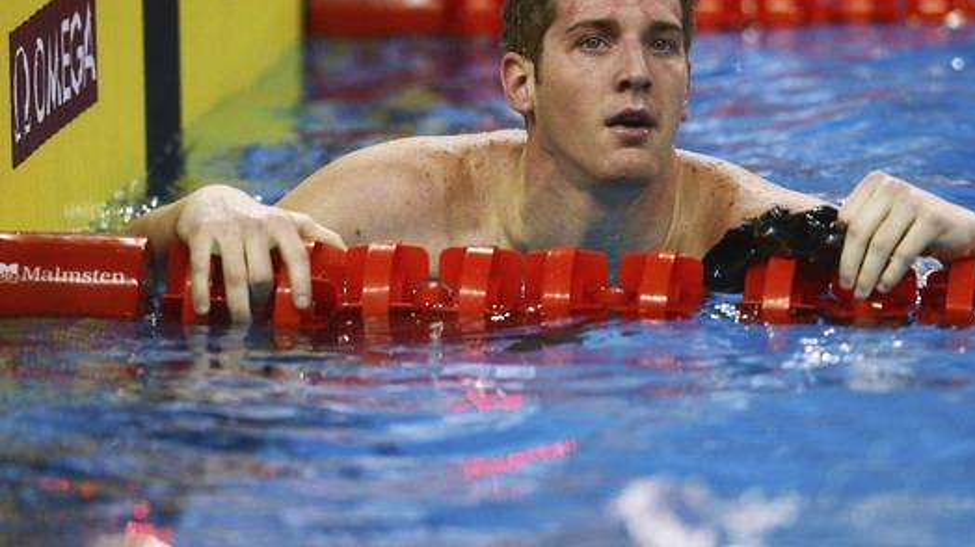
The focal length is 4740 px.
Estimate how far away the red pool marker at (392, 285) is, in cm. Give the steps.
Edges: (346, 281), (428, 281)
True size across the line of sight ≈ 14.2 cm
Size in the image = 428 - 346 = 82 px
Distance = focal length × true size / size in the image = 4740 × 14.2 / 82 = 820.8 cm
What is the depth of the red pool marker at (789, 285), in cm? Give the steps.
Edges: (743, 290), (828, 289)
True size across the line of sight ≈ 14.9 cm
Size in the image = √((828 - 743)² + (290 - 289)²) = 85 px
Distance = focal length × true size / size in the image = 4740 × 14.9 / 85 = 830.9 cm
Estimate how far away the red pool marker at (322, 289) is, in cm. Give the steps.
Edges: (311, 243), (310, 329)
True size across the line of sight ≈ 14.8 cm
Size in the image = √((311 - 310)² + (329 - 243)²) = 86 px
Distance = focal length × true size / size in the image = 4740 × 14.8 / 86 = 815.7 cm
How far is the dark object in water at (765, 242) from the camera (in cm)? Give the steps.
Edges: (704, 258), (844, 236)
True size across the line of sight ≈ 24.8 cm
Size in the image = √((844 - 704)² + (258 - 236)²) = 142 px
Distance = focal length × true size / size in the image = 4740 × 24.8 / 142 = 827.8 cm
